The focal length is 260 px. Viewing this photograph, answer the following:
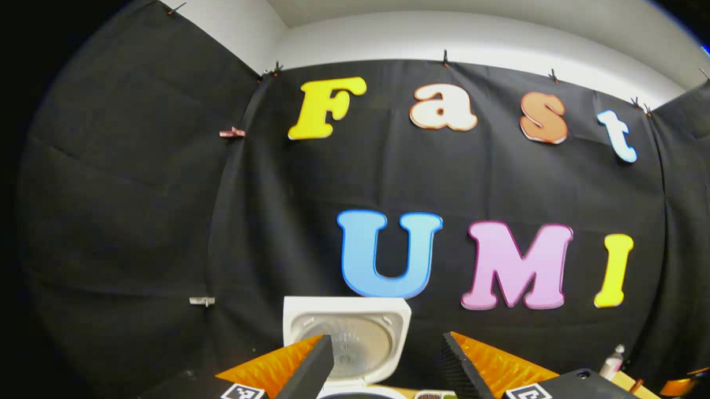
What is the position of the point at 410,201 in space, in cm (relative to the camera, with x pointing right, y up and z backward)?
(16.9, -0.4, -76.3)

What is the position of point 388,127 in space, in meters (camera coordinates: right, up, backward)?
(0.110, 0.287, -0.848)

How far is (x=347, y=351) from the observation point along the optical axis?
1.284 feet

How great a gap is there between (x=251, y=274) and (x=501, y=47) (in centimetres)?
153.4

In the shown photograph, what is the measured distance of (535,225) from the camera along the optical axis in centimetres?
62.3

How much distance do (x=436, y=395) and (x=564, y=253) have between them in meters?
0.642

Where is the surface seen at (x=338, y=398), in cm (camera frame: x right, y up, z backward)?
(-4.9, -44.1, -35.1)

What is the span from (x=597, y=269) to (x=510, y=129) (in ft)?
2.074

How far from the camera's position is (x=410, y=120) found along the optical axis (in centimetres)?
83.8

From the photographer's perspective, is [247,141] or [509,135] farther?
[247,141]

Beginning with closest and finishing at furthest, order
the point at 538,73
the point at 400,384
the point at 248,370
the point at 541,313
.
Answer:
the point at 248,370 → the point at 541,313 → the point at 400,384 → the point at 538,73

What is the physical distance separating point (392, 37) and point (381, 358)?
1.393m

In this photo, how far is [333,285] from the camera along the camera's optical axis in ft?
2.468

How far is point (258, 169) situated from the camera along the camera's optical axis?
2.960 feet

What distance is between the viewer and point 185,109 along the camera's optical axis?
28.35 inches

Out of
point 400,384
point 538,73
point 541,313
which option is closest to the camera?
point 541,313

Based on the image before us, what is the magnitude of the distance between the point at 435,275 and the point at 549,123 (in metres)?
0.737

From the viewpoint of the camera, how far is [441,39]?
936 millimetres

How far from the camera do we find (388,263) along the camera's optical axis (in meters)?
0.731

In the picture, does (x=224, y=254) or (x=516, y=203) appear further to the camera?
(x=224, y=254)

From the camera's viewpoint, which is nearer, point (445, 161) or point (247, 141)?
point (445, 161)

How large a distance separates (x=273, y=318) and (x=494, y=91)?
124.0 centimetres

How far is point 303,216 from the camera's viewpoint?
0.827 metres
